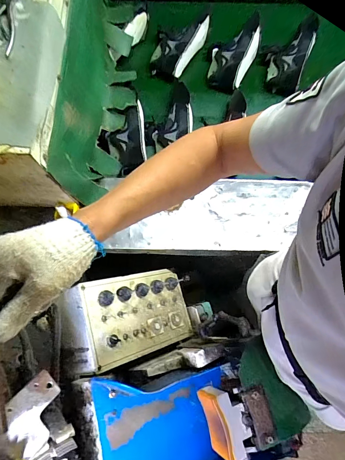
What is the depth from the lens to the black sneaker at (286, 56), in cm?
106.4
